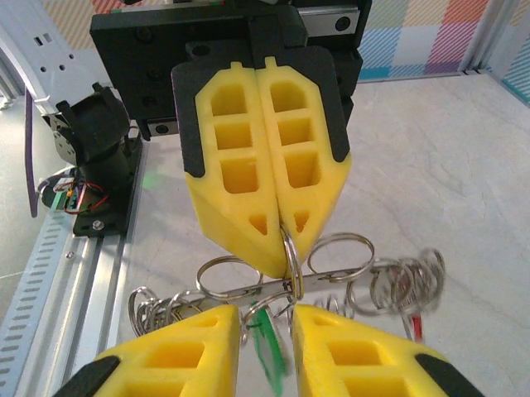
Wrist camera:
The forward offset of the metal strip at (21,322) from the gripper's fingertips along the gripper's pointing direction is 189 millimetres.
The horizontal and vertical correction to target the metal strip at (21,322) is 267 millimetres to the left and 205 millimetres down.
